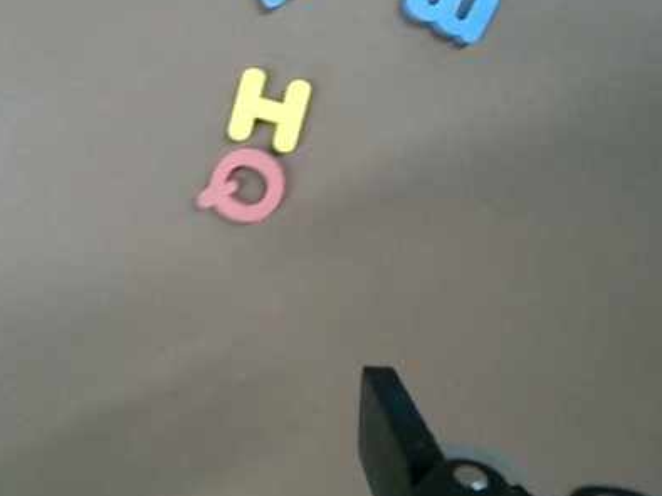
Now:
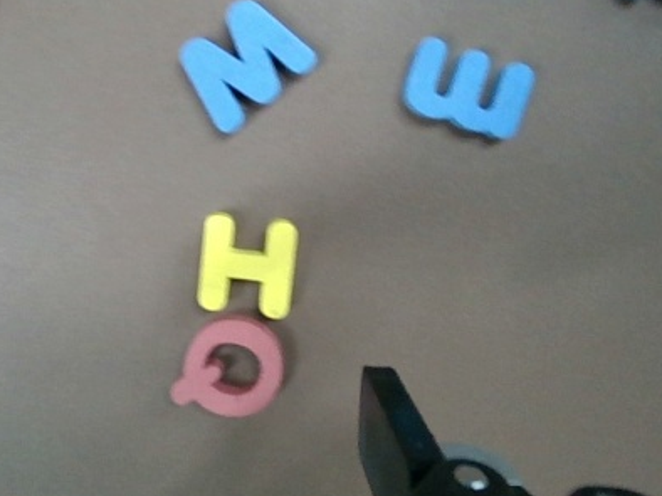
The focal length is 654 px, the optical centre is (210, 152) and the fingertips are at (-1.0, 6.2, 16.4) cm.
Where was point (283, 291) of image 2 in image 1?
[292, 133]
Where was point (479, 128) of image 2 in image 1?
[454, 32]
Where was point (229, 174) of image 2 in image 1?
[266, 40]
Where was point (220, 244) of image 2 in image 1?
[252, 91]
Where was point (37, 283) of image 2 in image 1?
[104, 104]
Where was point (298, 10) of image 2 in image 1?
out of view
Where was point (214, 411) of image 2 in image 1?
[227, 215]
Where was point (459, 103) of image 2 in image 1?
[442, 12]
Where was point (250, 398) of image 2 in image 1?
[256, 208]
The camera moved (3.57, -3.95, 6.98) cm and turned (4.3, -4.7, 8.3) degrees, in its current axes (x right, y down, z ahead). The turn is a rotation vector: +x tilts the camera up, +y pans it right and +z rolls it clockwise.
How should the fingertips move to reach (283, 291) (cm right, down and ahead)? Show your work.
Same point in image 1: (292, 133)
Lens distortion: small
Corrected for the turn = (292, 133) rotated by (-4.3, 4.7, -8.3) degrees = (347, 166)
Disparity in y = 166 − 291 = -125 px
Pixels from centre = 166 − 152 = 14 px
Depth = (focal length × move down − pixels from centre × move ahead) ÷ disparity = (654 × (-3.95) − 14 × 6.98) ÷ (-125) = (-2583.3 − 97.72) ÷ (-125) = -2681.02 ÷ (-125) = 21.4 cm
Right of the camera = (x − centre x) × depth ÷ focal length = (283 − 210) × 21.4 ÷ 654 = 2.4 cm
Down from the camera = (y − centre y) × depth ÷ focal length = (291 − 152) × 21.4 ÷ 654 = 4.5 cm
From the fingertips = (right, down, depth) − fingertips = (2.4, 4.5, 21.4) − (-1.0, 6.2, 16.4) = (3.4, -1.7, 5.0) cm
Between the fingers? no
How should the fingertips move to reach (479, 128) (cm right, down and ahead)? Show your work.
Same point in image 1: (454, 32)
Lens distortion: small
Corrected for the turn = (454, 32) rotated by (-4.3, 4.7, -8.3) degrees = (496, 40)
Disparity in y = 40 − 128 = -88 px
Pixels from centre = 40 − 152 = -112 px
Depth = (focal length × move down − pixels from centre × move ahead) ÷ disparity = (654 × (-3.95) − (-112) × 6.98) ÷ (-88) = (-2583.3 − (-781.76)) ÷ (-88) = -1801.54 ÷ (-88) = 20.5 cm
Right of the camera = (x − centre x) × depth ÷ focal length = (479 − 210) × 20.5 ÷ 654 = 8.4 cm
Down from the camera = (y − centre y) × depth ÷ focal length = (128 − 152) × 20.5 ÷ 654 = -0.8 cm
From the fingertips = (right, down, depth) − fingertips = (8.4, -0.8, 20.5) − (-1.0, 6.2, 16.4) = (9.4, -7.0, 4.1) cm
Between the fingers? no
